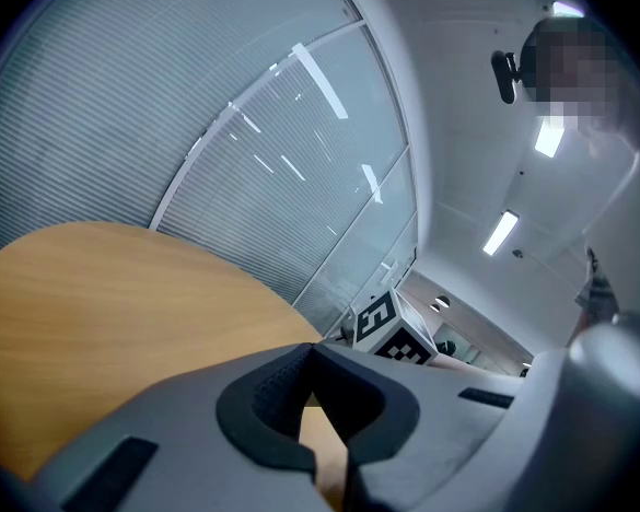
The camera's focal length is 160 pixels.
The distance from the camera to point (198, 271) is 494 mm.
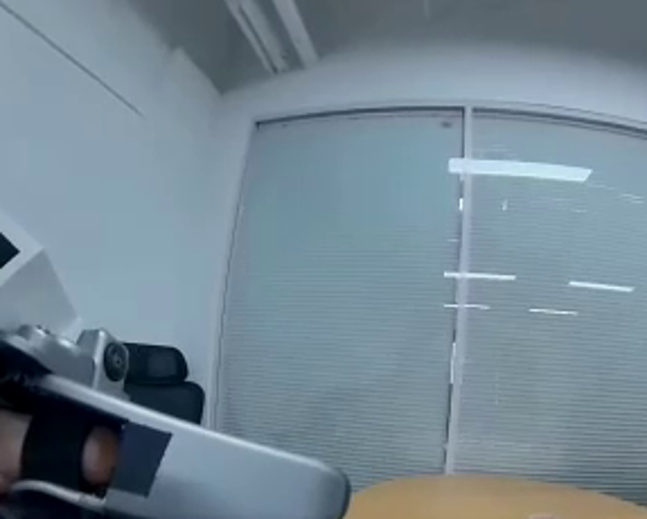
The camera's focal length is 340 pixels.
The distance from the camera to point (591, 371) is 1019 mm.
